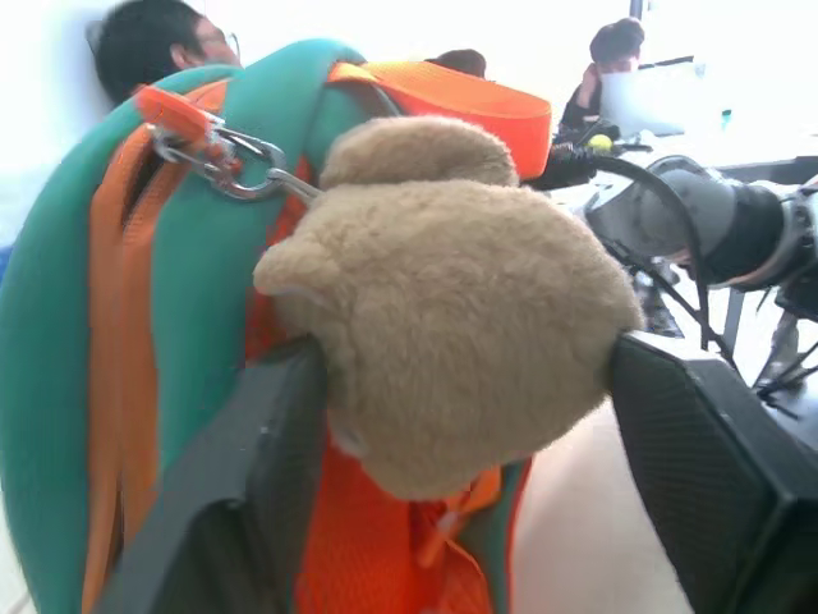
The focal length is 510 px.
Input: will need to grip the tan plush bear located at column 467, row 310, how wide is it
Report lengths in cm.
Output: 6.8 cm or so.
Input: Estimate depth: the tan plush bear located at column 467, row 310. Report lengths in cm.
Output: Its depth is about 8.8 cm.
